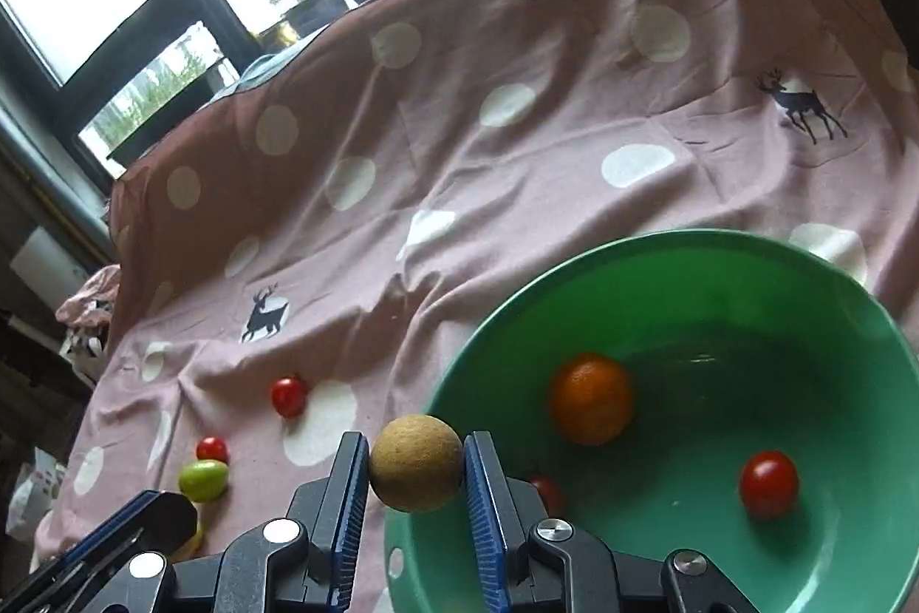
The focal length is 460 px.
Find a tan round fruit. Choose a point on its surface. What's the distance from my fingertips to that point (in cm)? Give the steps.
Where the fingertips would meet: at (421, 453), depth ≈ 12.9 cm
Tan round fruit: at (417, 459), depth ≈ 11.0 cm
Ahead = object depth - fingertip depth = 11.0 - 12.9 = -1.9 cm
Right of the fingertips ≈ -0.1 cm
Down from the fingertips ≈ -0.4 cm
Distance = √(ahead² + right² + down²) = √((-1.9)² + (-0.1)² + (-0.4)²) = 1.9 cm
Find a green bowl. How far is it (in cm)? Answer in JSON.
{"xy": [749, 345], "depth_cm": 18.2}
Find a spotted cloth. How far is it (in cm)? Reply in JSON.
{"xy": [638, 65], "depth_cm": 37.2}
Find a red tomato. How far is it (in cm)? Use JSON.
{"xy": [770, 483], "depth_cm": 13.6}
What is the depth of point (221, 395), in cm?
37.7
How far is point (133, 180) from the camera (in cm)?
60.9
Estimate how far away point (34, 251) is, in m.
0.887
